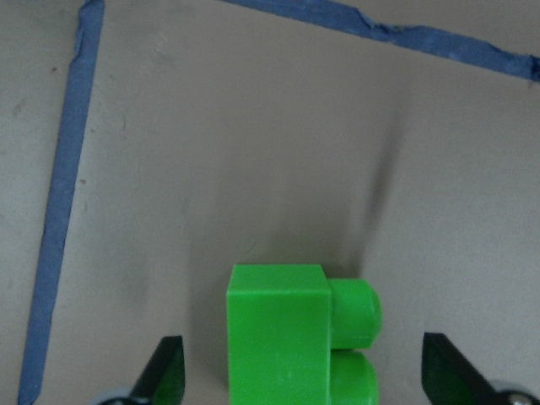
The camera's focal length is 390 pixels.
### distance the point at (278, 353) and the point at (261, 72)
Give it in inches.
4.3 inches.

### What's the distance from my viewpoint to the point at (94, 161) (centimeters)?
16.5 centimeters.

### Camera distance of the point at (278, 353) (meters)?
0.142 meters.

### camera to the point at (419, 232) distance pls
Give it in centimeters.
17.0 centimeters.

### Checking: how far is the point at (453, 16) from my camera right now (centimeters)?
15.6 centimeters.

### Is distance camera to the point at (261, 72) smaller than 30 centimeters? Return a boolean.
True

